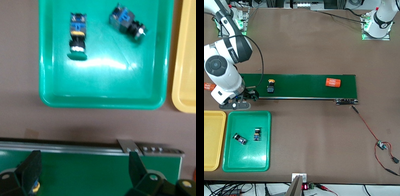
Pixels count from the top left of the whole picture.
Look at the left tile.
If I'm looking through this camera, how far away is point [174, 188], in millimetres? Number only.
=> 100
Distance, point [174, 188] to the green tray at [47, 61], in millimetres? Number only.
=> 286
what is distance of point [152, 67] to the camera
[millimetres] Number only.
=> 333
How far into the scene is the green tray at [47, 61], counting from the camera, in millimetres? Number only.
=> 308
